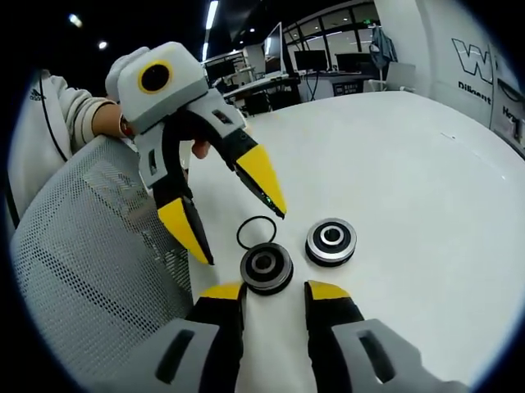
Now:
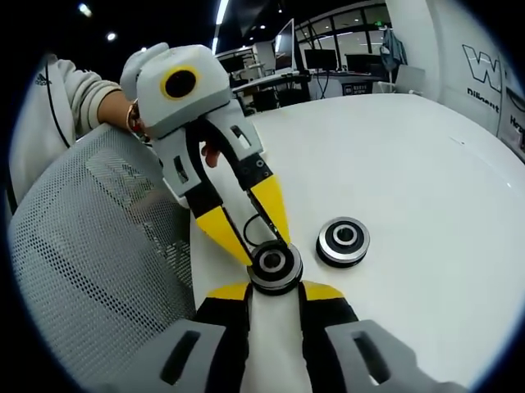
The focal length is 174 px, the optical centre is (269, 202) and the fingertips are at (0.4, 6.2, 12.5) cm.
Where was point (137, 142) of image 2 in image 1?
[131, 151]
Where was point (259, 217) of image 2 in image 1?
[251, 221]
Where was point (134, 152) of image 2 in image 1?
[129, 163]
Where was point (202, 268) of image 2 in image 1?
[200, 273]
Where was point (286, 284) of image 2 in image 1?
[278, 284]
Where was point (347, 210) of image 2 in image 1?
[335, 210]
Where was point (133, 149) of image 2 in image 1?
[128, 159]
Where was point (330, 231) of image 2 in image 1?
[317, 232]
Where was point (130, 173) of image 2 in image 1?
[126, 183]
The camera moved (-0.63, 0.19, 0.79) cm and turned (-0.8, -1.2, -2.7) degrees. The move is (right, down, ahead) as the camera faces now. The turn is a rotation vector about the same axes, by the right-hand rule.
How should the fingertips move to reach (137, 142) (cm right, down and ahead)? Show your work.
In image 1: (131, 151)
Lens distortion: too large to triangulate
Depth ≈ 19.5 cm
Right of the camera ≈ -20.0 cm
Down from the camera ≈ -8.9 cm
From the fingertips = (right, down, depth) - fingertips = (-20.0, -8.9, 19.5) - (0.4, 6.2, 12.5) = (-20.4, -15.1, 7.0) cm
Would the fingertips close on that exact spot? no
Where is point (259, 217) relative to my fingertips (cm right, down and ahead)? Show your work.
In image 1: (251, 221)
Lens distortion: small
Corrected for the turn = (251, 221) rotated by (0.8, 1.2, 2.7) degrees = (254, 218)
Shift in x = 254 - 259 = -5 px, too small to triangulate
Depth ≈ 18.4 cm
Right of the camera = (x - centre x) × depth / focal length = (259 - 269) × 18.4 / 174 = -1.1 cm
Down from the camera = (y - centre y) × depth / focal length = (217 - 202) × 18.4 / 174 = 1.6 cm
From the fingertips = (right, down, depth) - fingertips = (-1.1, 1.6, 18.4) - (0.4, 6.2, 12.5) = (-1.5, -4.6, 5.9) cm
Would the fingertips close on that exact spot? no
